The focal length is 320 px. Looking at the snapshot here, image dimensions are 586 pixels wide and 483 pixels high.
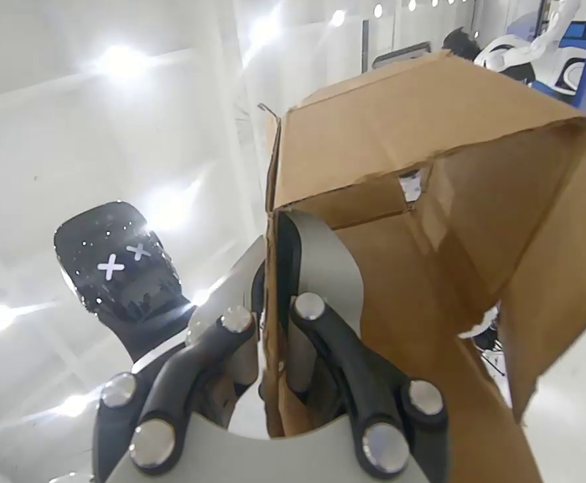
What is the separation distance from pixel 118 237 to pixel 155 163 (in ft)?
10.909

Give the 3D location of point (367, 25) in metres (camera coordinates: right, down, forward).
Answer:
(1.263, -3.551, 5.106)

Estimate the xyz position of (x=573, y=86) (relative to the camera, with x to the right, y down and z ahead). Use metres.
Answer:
(1.428, -0.785, 1.623)

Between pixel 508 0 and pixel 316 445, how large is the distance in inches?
352.83

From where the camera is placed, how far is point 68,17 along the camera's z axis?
2.519 m

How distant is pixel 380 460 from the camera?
0.059 metres

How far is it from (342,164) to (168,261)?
1.657ft

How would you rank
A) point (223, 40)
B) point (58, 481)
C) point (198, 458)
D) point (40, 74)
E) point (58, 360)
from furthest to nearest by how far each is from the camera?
point (223, 40)
point (58, 360)
point (40, 74)
point (58, 481)
point (198, 458)

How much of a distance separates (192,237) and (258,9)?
3010 mm

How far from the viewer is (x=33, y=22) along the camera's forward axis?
2.355 metres

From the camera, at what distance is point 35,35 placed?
2.393 metres

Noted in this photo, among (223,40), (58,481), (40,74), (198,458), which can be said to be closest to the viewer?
(198,458)

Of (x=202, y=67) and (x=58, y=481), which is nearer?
(x=58, y=481)

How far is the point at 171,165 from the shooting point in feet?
11.760

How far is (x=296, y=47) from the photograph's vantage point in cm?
433.1

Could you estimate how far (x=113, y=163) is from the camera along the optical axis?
3.134 metres

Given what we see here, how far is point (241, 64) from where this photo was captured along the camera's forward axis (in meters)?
3.859

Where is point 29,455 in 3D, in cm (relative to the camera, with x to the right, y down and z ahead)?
(-274.7, 228.3, 295.0)

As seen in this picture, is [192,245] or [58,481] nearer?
[58,481]

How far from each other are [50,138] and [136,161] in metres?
0.853

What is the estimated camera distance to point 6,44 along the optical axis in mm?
2262

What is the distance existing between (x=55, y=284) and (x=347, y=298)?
3.789m

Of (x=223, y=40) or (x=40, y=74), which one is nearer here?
(x=40, y=74)
